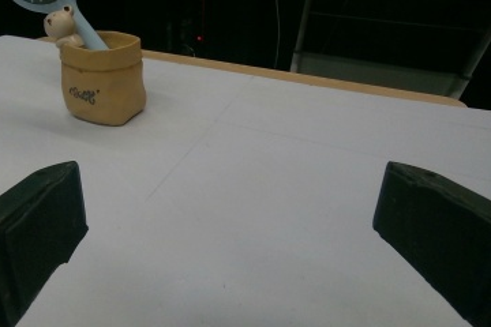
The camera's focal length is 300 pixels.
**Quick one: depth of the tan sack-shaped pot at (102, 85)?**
Somewhere near 27.4 cm.

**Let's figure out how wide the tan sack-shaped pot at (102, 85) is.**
It measures about 7.7 cm.

